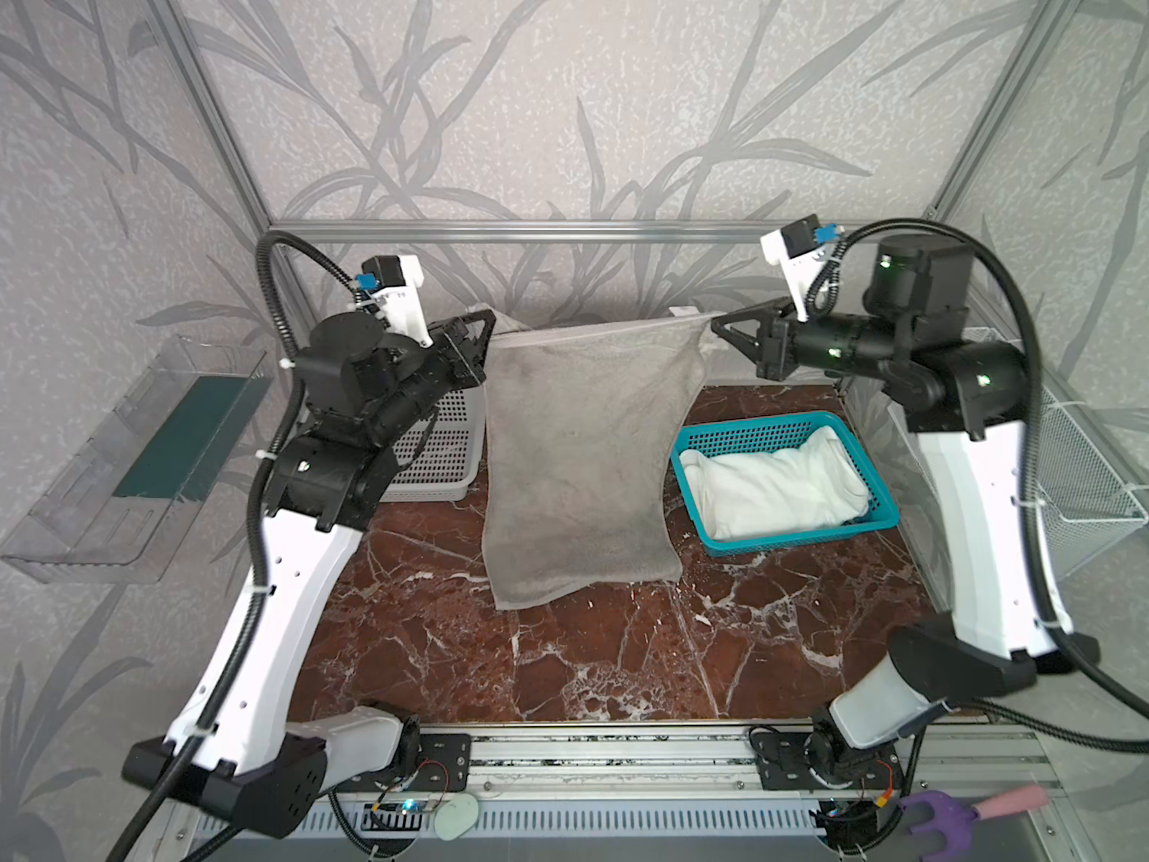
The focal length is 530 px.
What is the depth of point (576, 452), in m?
0.902
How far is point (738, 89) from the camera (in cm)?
81.9
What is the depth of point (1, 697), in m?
0.538
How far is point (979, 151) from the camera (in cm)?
85.0
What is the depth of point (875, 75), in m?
0.806
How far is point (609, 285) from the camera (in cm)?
109.5
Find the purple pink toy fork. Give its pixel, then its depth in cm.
(955, 816), 71.2 cm
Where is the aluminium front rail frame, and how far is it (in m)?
(545, 793), 0.741 m
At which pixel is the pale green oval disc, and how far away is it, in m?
(456, 818), 0.702 m
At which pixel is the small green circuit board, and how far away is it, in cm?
(408, 806), 72.6 cm
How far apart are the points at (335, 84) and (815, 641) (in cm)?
116.3
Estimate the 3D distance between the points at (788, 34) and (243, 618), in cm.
97.5
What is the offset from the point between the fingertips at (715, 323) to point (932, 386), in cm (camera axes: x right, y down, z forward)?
11.4, 8.8, -19.5
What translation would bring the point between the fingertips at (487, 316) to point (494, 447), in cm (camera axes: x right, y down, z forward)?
-2.1, 15.4, 19.4
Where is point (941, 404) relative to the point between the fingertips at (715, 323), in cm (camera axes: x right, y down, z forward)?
12.4, 10.2, -19.1
